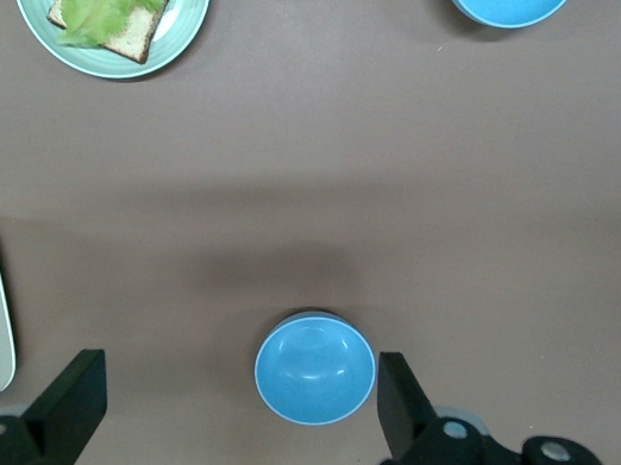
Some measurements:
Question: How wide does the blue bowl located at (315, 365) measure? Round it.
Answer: 13 centimeters

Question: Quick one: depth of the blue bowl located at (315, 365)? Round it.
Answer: 56 centimeters

